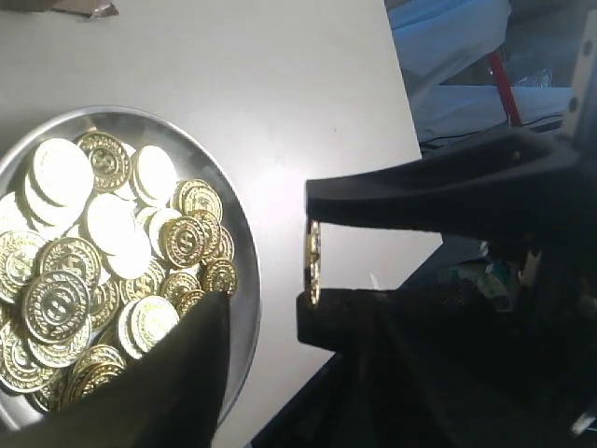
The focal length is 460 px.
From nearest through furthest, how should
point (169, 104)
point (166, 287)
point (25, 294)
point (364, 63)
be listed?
point (25, 294)
point (166, 287)
point (169, 104)
point (364, 63)

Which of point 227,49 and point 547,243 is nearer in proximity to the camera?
point 547,243

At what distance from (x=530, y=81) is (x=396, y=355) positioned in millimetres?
3616

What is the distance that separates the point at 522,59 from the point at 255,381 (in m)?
3.48

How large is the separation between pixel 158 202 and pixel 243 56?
0.19 meters

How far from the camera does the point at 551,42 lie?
10.309 ft

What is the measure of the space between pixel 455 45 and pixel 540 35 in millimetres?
1751

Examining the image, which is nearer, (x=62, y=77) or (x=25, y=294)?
(x=25, y=294)

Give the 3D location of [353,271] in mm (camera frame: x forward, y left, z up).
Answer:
(533, -65, -79)

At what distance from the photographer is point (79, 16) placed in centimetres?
27.9

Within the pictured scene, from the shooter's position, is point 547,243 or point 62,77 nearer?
point 547,243

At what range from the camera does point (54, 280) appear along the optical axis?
224 mm

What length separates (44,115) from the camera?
0.808 ft

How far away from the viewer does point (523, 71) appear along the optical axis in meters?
3.23

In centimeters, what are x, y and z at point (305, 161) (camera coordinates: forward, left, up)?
(48.8, -0.9, 4.4)

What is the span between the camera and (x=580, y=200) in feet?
0.38

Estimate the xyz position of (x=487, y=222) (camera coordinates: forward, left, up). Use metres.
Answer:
(0.121, -0.050, -0.005)

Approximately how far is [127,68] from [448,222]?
0.828 feet

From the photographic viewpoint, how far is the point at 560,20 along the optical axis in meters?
3.10

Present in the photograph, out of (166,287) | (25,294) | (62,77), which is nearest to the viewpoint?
(25,294)

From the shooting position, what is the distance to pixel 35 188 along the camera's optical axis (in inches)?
8.84

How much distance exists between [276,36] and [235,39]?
0.08m

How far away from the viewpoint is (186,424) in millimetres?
75
